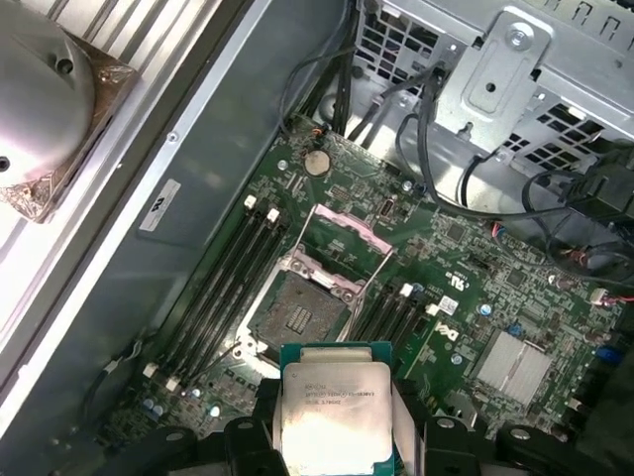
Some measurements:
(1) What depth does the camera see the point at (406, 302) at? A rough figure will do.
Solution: approx. 12in
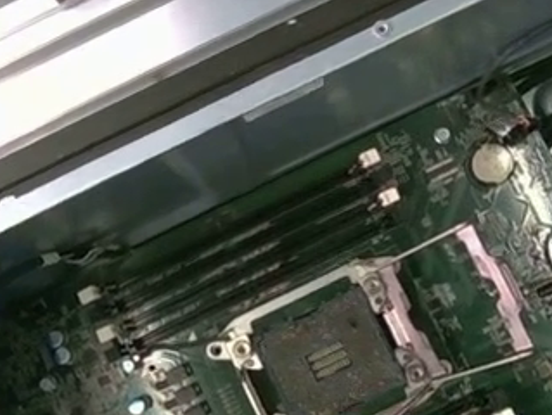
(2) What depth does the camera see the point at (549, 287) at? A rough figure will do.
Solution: approx. 12in
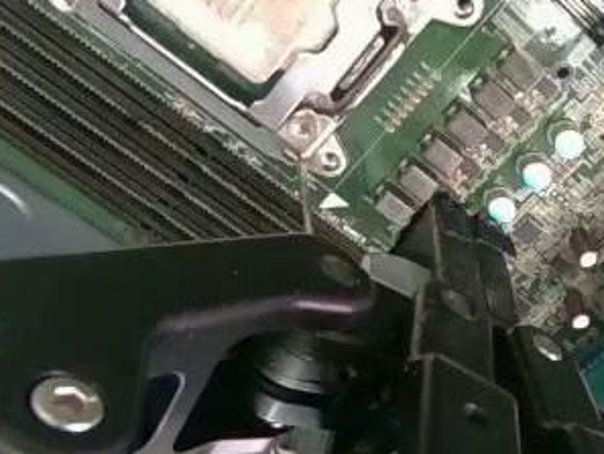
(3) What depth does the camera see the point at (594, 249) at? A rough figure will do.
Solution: approx. 9in
